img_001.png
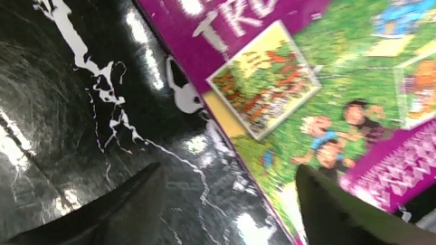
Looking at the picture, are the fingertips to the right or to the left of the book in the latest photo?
left
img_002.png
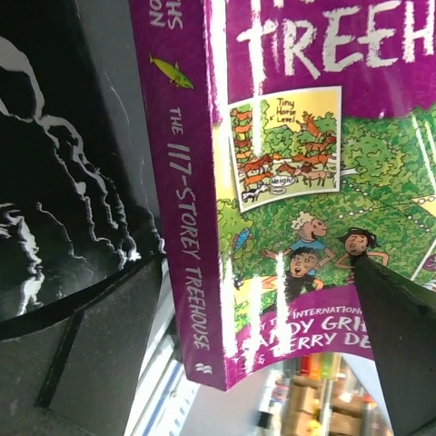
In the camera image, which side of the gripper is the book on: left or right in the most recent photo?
right
